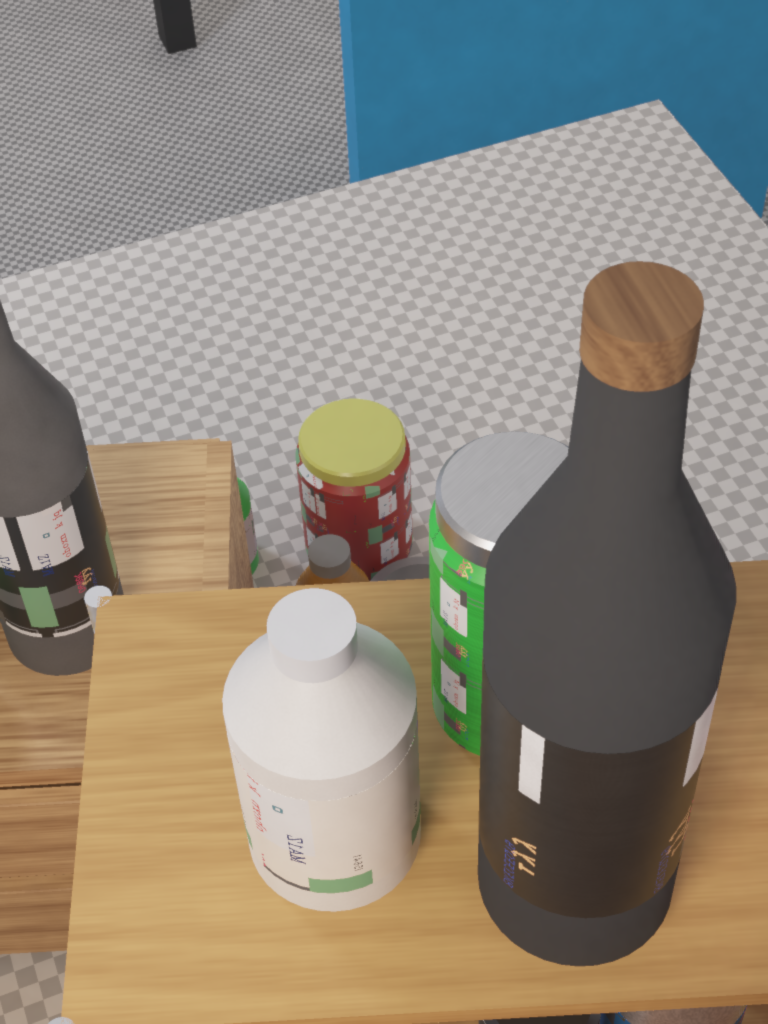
Q: i need the depth for the surface at <19, 139>
Answer in meters. Round it. Answer in a sentence.
A: Looking through the camera, the surface at <19, 139> is about 3.0m away.
Q: Report the depth value at the surface at <368, 473>. Answer in meters. Round it. Answer in a sentence.
A: From where the picture was taken, the surface at <368, 473> is about 1.2m away.
Q: Measure the jar at <357, 481> to the bottle at <603, 644>, straight line. Answer in meters. Round it. Answer in a sentence.
A: The 3D distance between the jar at <357, 481> and the bottle at <603, 644> comes to 0.8m.
Q: I'd like the distance from the camera to the surface at <161, 265>. Answer in meters. Round it. Tell me briefly.
A: The scene depth at the surface at <161, 265> is 1.6m.
Q: Report the point-to-point distance between the surface at <298, 256> and the surface at <344, 35>. Answer in meters. Round it. Answer in a sentence.
A: From the surface at <298, 256> to the surface at <344, 35> it is 0.8m.
Q: How far away from the viewer does the surface at <344, 35> sit (meters)? Round it. Answer in a sentence.
A: The distance from the camera to the surface at <344, 35> is 2.3m.
Q: distance from camera to the bottle at <603, 644> (meters)? Round it. Tell me briefly.
A: The camera is separated from the bottle at <603, 644> by 0.5m.
Q: For this image, is the camera closer to the surface at <298, 256> or not, when compared with the jar at <357, 481>? Answer yes or no.
A: No.
